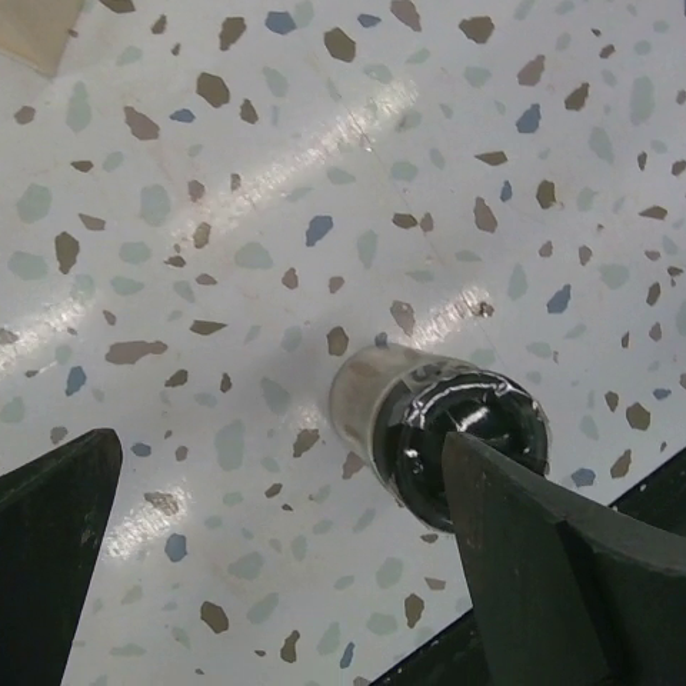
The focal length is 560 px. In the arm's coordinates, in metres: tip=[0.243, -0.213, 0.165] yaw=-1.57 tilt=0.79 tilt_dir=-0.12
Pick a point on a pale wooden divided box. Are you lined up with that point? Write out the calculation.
Pale wooden divided box: pixel (30, 29)
Where the gripper would land if it went straight down: (257, 377)
Gap right in the picture ≈ -0.097 m
Gap up in the picture ≈ 0.153 m
Picture right, in the arm's axes = (cos(yaw), sin(yaw)) = (cos(-1.57), sin(-1.57)) = (0.001, -1.000)
Picture up, in the arm's axes = (-sin(yaw), cos(yaw)) = (1.000, 0.001)
Move = gap right · picture right + gap up · picture up = -0.097 · (0.001, -1.000) + 0.153 · (1.000, 0.001) = (0.153, 0.097) m
New position = tip + move = (0.243, -0.213) + (0.153, 0.097) = (0.396, -0.116) m
Distance to move = √(0.153² + 0.097²) = 0.181 m
Lined up (within 0.02 m)? 0.181 ≥ 0.02, so no
